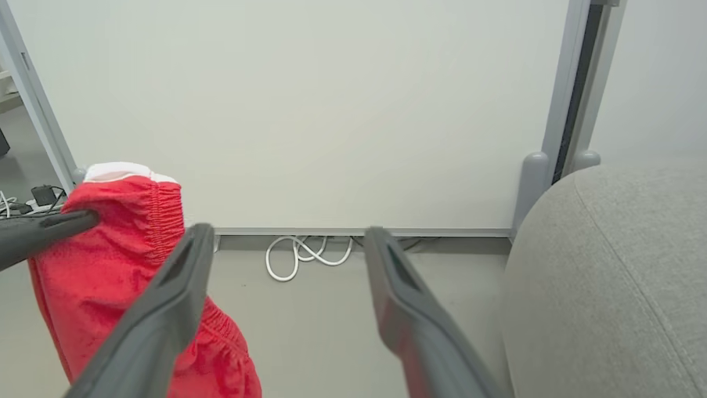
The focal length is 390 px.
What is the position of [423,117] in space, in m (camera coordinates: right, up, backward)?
(0.118, 0.142, -0.705)

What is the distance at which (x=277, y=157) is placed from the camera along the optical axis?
76.1 cm

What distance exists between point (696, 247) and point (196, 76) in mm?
712

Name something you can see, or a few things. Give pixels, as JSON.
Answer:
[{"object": "hanging garment", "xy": [130, 290]}]

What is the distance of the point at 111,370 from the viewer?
0.06m

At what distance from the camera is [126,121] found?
29.05 inches

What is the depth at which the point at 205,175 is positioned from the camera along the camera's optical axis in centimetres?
79.1

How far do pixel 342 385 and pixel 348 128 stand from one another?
0.45m

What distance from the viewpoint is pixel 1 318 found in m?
0.72

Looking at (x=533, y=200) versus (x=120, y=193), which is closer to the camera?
(x=120, y=193)

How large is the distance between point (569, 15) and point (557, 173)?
269mm

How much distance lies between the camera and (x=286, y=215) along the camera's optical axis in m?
0.83

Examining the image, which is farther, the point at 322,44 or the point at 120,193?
the point at 322,44

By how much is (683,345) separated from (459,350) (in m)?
0.26

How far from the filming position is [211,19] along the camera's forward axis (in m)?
0.64

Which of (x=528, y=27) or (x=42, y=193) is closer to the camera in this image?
(x=528, y=27)

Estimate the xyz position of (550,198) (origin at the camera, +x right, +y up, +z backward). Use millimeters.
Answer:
(218, 0, -463)

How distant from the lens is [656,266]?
305mm
